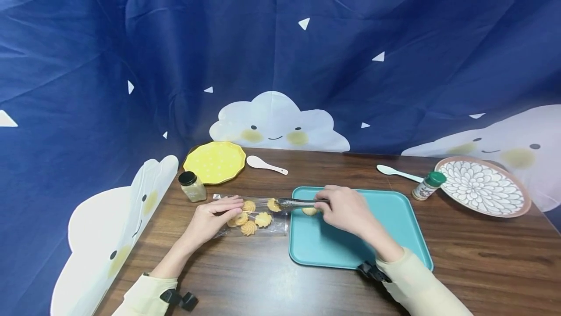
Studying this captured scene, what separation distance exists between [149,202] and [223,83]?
39.5 centimetres

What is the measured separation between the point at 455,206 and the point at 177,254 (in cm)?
69.6

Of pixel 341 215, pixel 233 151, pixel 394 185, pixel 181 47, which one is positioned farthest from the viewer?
pixel 233 151

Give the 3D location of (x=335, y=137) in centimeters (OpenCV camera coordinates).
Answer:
(18.5, -6.8, 64.7)

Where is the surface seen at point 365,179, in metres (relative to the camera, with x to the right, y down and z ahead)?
(0.270, 0.073, 0.631)

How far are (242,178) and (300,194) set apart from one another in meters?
0.20

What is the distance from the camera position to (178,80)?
0.53 m

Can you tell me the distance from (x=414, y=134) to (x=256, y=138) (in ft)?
1.52

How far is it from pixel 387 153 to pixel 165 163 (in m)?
0.70

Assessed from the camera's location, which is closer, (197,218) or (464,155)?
(197,218)

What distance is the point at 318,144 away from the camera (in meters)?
0.69

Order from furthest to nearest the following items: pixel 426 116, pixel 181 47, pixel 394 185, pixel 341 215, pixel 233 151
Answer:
1. pixel 233 151
2. pixel 394 185
3. pixel 426 116
4. pixel 181 47
5. pixel 341 215

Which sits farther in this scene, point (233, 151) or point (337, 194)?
point (233, 151)

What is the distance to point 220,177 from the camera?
0.66m

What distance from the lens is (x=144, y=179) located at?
49.1cm

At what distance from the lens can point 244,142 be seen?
739mm

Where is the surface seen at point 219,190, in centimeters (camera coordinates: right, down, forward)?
(-17.0, 11.0, 63.8)

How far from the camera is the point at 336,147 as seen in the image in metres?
0.69

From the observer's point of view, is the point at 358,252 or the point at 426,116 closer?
the point at 358,252

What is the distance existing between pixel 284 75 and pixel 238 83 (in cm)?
12.0

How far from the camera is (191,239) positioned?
1.479ft

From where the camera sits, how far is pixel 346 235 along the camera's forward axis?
49.8 cm

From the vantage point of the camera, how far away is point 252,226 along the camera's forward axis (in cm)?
53.7
